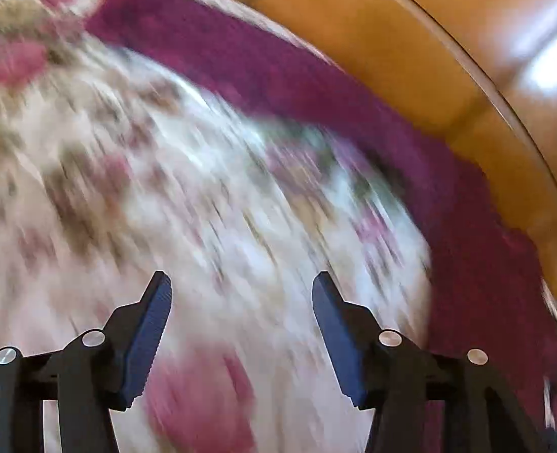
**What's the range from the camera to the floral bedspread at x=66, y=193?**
About 0.143 m

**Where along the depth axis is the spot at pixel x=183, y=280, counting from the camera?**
About 0.161 m

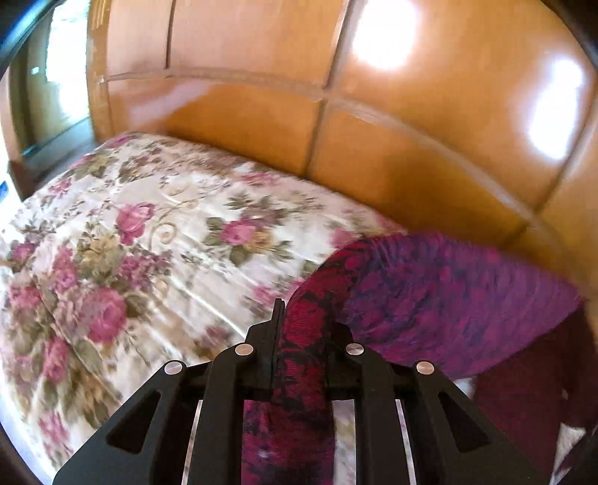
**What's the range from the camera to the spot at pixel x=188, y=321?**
About 0.160 m

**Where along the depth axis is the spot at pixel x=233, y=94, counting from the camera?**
About 0.332 m

